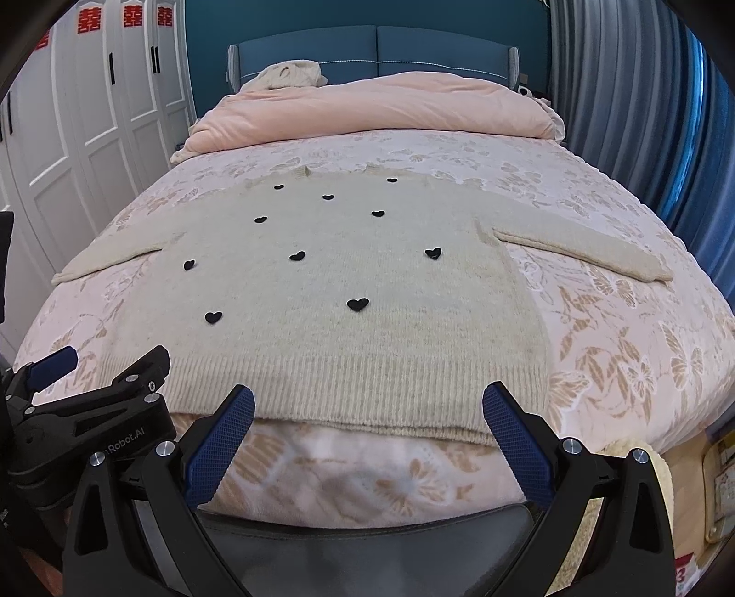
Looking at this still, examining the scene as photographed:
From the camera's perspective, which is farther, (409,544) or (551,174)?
(551,174)

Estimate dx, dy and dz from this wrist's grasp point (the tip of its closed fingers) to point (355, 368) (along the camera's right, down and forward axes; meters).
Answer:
(-0.012, 0.011, 0.098)

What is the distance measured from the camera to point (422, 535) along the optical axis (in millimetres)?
171

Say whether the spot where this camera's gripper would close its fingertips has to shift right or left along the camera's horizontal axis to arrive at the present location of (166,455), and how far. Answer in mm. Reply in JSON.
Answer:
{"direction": "left", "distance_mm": 60}

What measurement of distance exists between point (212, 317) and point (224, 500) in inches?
7.21

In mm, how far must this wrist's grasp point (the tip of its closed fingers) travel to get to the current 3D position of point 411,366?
105

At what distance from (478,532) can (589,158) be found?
2.042m

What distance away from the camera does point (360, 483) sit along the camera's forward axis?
182 mm

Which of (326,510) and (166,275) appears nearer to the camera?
(326,510)

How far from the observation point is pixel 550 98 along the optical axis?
1.436m

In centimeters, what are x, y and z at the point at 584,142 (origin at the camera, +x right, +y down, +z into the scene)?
(143.6, -111.5, 124.5)

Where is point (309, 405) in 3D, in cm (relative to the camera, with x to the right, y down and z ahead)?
(-4.6, 7.4, 20.8)

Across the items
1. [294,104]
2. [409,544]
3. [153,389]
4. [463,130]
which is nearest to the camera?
[153,389]

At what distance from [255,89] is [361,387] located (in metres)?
1.572

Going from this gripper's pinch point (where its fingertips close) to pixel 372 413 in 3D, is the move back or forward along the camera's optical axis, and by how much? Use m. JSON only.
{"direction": "forward", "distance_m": 0.076}

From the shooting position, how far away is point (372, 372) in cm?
22.5

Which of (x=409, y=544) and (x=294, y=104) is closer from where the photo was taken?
(x=409, y=544)

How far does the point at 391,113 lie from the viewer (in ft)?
2.886

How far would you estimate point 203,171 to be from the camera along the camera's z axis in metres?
0.692

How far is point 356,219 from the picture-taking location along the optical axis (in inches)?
15.73

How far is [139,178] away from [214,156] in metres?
0.881

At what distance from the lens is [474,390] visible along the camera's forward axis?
0.690 feet

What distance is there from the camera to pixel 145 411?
7.5cm

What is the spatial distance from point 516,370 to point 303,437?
0.601 feet

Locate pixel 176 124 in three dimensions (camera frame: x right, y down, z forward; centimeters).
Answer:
(-135.0, -129.9, 133.3)

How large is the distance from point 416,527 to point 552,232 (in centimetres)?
47.1

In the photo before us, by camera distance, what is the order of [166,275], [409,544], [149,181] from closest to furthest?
[409,544] < [166,275] < [149,181]
